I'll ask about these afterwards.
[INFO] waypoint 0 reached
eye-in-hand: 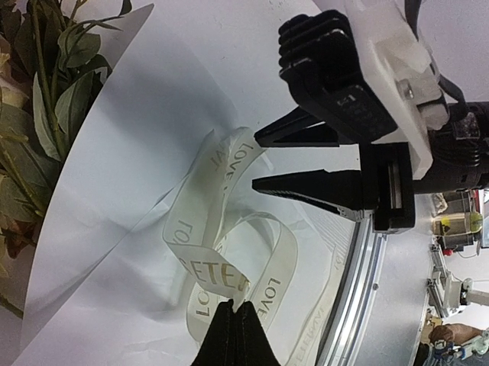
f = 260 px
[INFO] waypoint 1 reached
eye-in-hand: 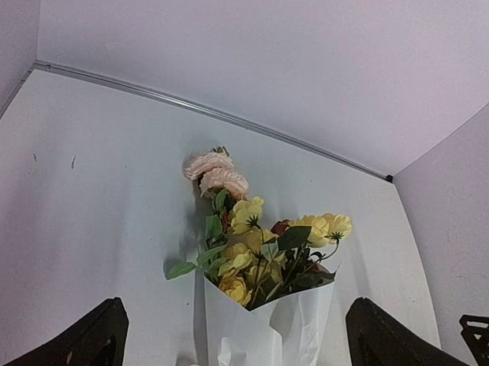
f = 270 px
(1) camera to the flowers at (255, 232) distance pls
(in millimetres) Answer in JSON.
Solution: {"answer_mm": 370}
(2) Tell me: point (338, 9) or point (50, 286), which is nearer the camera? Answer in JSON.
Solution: {"answer": "point (50, 286)"}
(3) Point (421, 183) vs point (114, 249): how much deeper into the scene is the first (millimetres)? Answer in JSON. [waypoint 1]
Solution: {"answer_mm": 509}
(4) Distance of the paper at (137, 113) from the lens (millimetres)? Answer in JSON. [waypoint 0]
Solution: {"answer_mm": 139}
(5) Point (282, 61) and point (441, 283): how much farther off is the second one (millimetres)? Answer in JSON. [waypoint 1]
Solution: {"answer_mm": 151}
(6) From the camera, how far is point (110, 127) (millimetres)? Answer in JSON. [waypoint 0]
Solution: {"answer_mm": 126}
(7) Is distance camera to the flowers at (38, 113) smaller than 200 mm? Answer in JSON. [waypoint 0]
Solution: {"answer": true}
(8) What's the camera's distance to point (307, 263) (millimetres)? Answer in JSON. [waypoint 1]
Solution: {"answer_mm": 354}
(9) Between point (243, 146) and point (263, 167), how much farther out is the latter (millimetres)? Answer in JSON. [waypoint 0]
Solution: {"answer_mm": 51}
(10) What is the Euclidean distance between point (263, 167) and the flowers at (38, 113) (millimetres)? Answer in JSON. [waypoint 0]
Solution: {"answer_mm": 191}
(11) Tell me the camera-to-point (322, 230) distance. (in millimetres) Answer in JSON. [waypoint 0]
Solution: {"answer_mm": 305}
